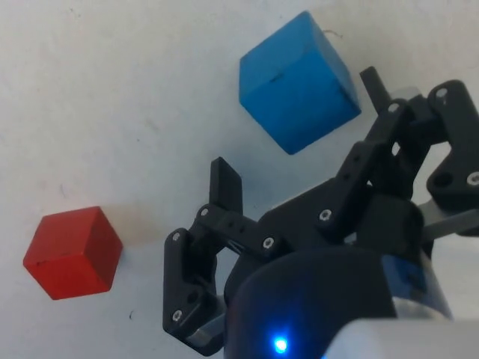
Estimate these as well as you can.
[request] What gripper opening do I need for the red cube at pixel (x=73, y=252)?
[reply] That'd be about 79 mm.
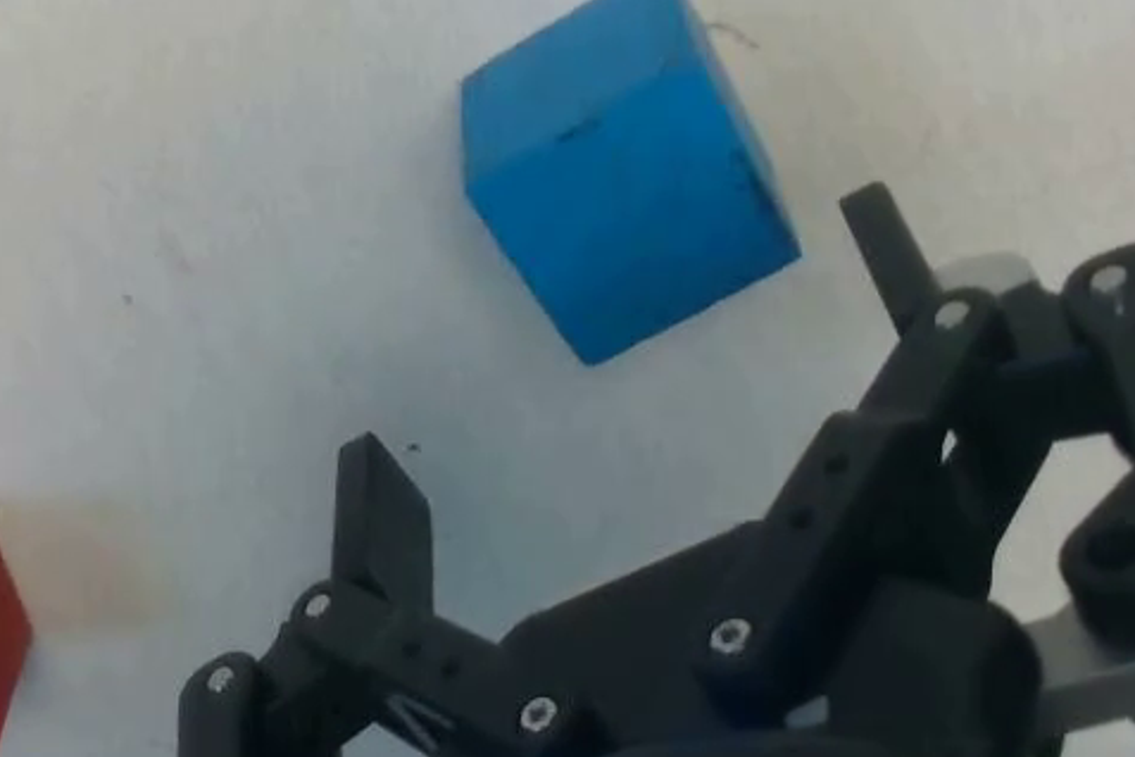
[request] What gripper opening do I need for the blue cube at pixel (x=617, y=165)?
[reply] That'd be about 50 mm.
